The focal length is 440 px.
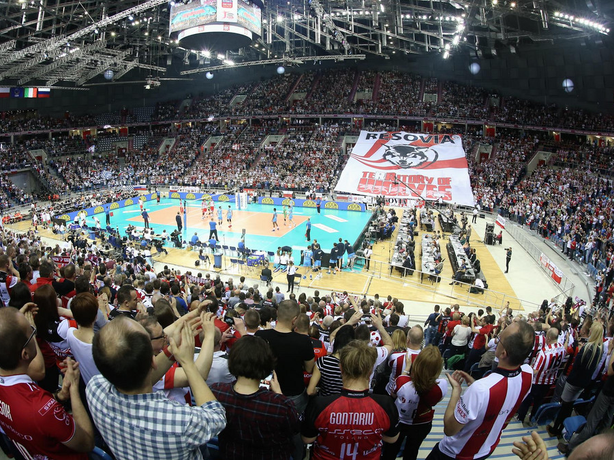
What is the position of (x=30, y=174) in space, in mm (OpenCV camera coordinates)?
(-31199, -6266, 47201)

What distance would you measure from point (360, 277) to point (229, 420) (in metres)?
18.9

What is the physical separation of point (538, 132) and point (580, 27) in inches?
636

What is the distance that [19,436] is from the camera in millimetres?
2823

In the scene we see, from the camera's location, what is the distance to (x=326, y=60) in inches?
2519

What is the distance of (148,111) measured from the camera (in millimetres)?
63425

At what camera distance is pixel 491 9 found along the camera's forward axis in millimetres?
29441

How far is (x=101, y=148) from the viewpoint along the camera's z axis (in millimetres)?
57634

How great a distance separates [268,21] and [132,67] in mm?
17800

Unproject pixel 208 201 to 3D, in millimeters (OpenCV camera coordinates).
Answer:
(-8448, -2406, 36959)

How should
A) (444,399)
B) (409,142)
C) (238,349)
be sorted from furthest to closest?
1. (409,142)
2. (444,399)
3. (238,349)

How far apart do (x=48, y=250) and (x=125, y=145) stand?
45731mm

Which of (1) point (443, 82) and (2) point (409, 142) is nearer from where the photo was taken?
(2) point (409, 142)

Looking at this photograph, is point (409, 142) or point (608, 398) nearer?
point (608, 398)

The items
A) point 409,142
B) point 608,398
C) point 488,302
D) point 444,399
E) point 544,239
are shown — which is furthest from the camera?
point 409,142

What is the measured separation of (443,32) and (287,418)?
40.3m

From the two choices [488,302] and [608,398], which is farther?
[488,302]

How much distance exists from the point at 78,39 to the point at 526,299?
3779 centimetres

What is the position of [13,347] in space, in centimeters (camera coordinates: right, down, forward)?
(-197, 79, 280)

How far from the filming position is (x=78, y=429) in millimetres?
2806

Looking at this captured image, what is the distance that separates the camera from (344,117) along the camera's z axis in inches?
2195

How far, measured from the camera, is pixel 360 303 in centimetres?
1195

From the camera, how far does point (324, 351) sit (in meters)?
4.92
